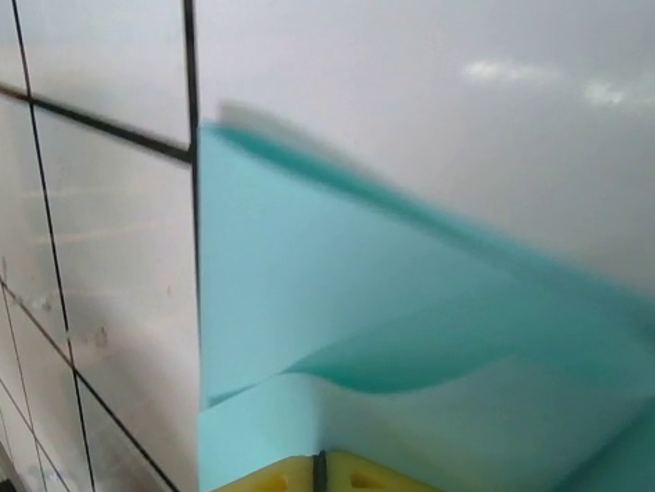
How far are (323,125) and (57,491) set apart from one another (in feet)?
1.02

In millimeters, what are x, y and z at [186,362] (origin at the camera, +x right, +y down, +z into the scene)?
(-34, 28, 129)

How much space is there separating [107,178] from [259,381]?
0.07 meters

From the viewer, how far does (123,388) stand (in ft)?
0.55

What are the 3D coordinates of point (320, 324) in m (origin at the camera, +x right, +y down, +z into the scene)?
(-0.001, 0.013, 0.088)

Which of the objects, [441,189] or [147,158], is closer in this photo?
[441,189]

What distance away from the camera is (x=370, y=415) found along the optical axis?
8.3 cm

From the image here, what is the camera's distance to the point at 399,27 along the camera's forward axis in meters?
0.07

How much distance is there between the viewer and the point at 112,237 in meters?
0.15

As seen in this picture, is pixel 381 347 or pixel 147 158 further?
pixel 147 158

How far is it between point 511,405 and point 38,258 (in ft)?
0.65

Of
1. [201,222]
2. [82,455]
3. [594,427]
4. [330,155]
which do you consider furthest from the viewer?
[82,455]

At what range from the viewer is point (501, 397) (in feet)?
0.21

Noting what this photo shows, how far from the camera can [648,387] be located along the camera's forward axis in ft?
0.17

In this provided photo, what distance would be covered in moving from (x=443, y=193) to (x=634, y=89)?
2.2 centimetres

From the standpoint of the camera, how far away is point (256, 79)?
8.7 cm

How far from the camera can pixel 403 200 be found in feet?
0.23

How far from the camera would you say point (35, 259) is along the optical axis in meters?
0.21

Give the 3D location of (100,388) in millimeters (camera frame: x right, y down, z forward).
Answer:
(-80, 50, 187)

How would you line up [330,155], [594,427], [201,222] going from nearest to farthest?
[594,427] < [330,155] < [201,222]

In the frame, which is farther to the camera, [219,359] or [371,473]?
[219,359]

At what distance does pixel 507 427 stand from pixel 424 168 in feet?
0.11
